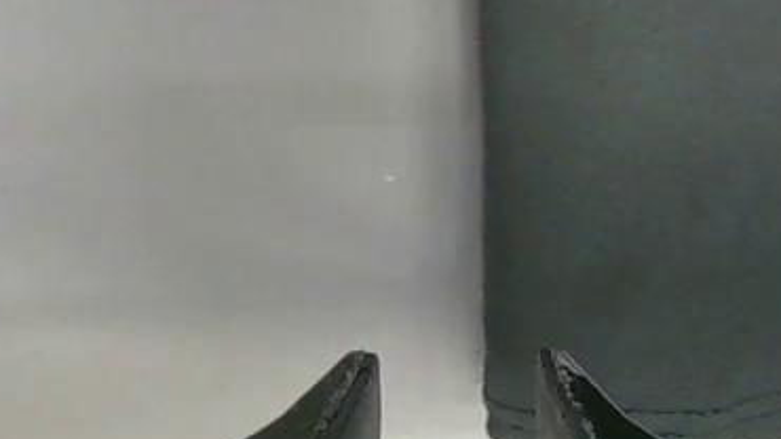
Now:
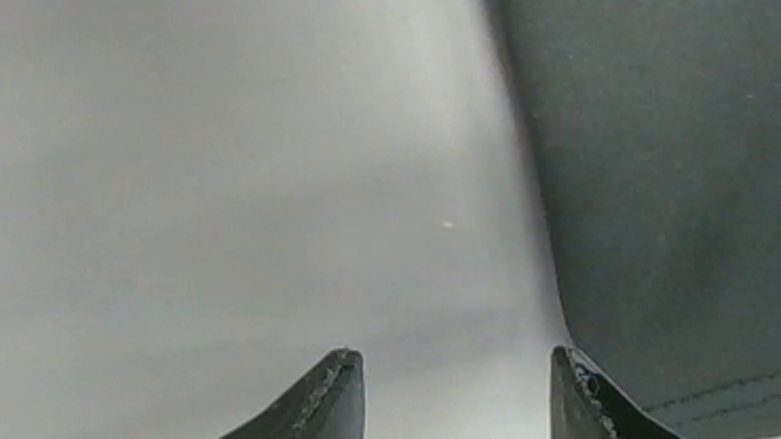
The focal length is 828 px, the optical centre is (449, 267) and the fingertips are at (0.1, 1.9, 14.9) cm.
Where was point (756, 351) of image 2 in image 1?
[648, 385]
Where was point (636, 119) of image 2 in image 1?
[585, 130]
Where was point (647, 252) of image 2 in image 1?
[568, 262]
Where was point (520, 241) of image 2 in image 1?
[447, 216]
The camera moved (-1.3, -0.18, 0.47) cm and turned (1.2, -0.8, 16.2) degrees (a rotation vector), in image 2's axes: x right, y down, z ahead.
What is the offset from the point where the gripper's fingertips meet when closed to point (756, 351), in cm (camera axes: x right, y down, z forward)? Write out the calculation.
In image 1: (648, 385)
Lens distortion: small
Corrected for the turn = (648, 385) rotated by (-1.2, 0.8, -16.2) degrees = (688, 341)
Disparity in x = 688 − 756 = -68 px
Pixels from centre = 688 − 449 = 239 px
Depth = (focal length × move right − pixels from centre × move ahead) ÷ disparity = (828 × (-1.3) − 239 × 0.47) ÷ (-68) = (-1076.4 − 112.33) ÷ (-68) = -1188.73 ÷ (-68) = 17.5 cm
Right of the camera = (x − centre x) × depth ÷ focal length = (756 − 449) × 17.5 ÷ 828 = 6.5 cm
Down from the camera = (y − centre y) × depth ÷ focal length = (351 − 267) × 17.5 ÷ 828 = 1.8 cm
From the fingertips = (right, down, depth) − fingertips = (6.5, 1.8, 17.5) − (0.1, 1.9, 14.9) = (6.4, -0.1, 2.6) cm
Between the fingers? no
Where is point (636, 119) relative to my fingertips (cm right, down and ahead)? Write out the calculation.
In image 1: (585, 130)
Lens distortion: small
Corrected for the turn = (585, 130) rotated by (-1.2, 0.8, -16.2) degrees = (555, 113)
Disparity in x = 555 − 636 = -81 px
Pixels from centre = 555 − 449 = 106 px
Depth = (focal length × move right − pixels from centre × move ahead) ÷ disparity = (828 × (-1.3) − 106 × 0.47) ÷ (-81) = (-1076.4 − 49.82) ÷ (-81) = -1126.22 ÷ (-81) = 13.9 cm
Right of the camera = (x − centre x) × depth ÷ focal length = (636 − 449) × 13.9 ÷ 828 = 3.1 cm
Down from the camera = (y − centre y) × depth ÷ focal length = (119 − 267) × 13.9 ÷ 828 = -2.5 cm
From the fingertips = (right, down, depth) − fingertips = (3.1, -2.5, 13.9) − (0.1, 1.9, 14.9) = (3.0, -4.4, -1.0) cm
Between the fingers? no
